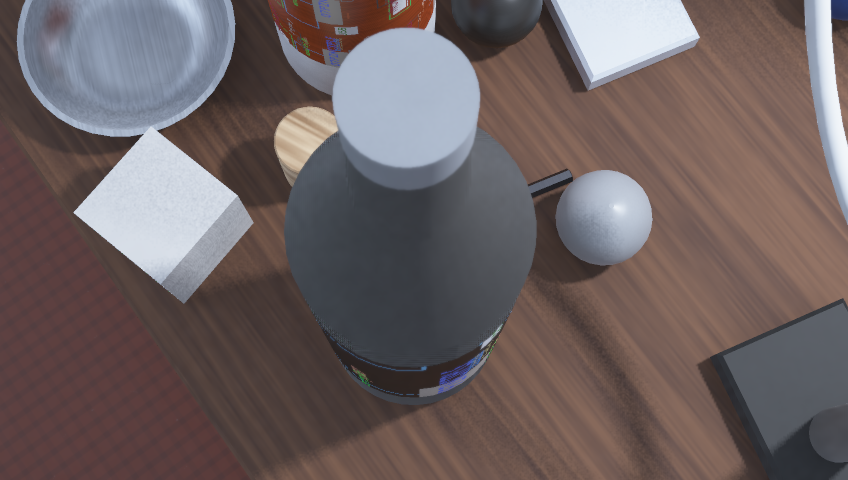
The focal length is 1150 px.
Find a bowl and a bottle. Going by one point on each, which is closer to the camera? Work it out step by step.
Bowl: at (124, 59), depth ≈ 55.1 cm
Bottle: at (410, 222), depth ≈ 27.5 cm
Compare the depths: 27.5 < 55.1
Closer to the camera: bottle
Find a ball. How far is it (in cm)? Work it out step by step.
Pixel: (604, 217)
Edges: (556, 217), (651, 217)
Apparent span = 651 - 556 = 95 px
Actual span ≈ 4.1 cm
Depth = focal length * actual span / apparent span = 1150 * 4.1 / 95 = 49.6 cm
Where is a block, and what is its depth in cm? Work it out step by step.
Pixel: (166, 214)
Edges: (113, 169), (221, 259)
Apparent span = sqrt((221 - 113)^2 + (259 - 169)^2) = 141 px
Actual span ≈ 6.5 cm
Depth = focal length * actual span / apparent span = 1150 * 6.5 / 141 = 53.0 cm
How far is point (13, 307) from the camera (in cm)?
122.0
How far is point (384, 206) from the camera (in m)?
0.27
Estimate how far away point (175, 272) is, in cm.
48.8
